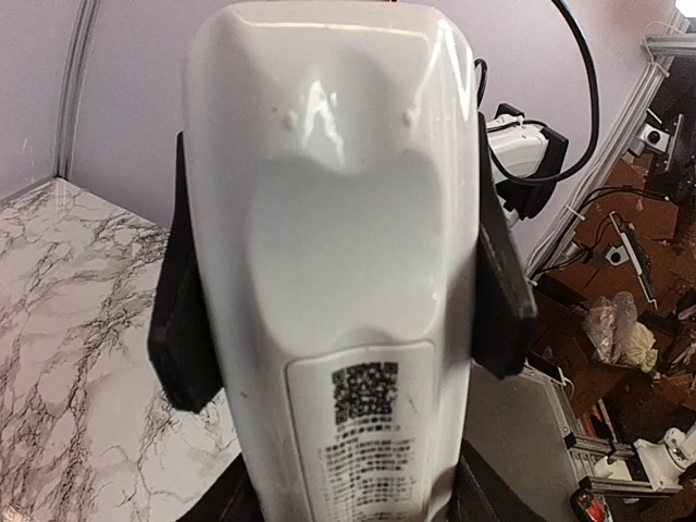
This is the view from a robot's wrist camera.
The span of the QR code located at (365,388) from edge to edge is 10 millimeters.
Measured from the camera, the QR code located at (365,388) is 58 millimeters away.
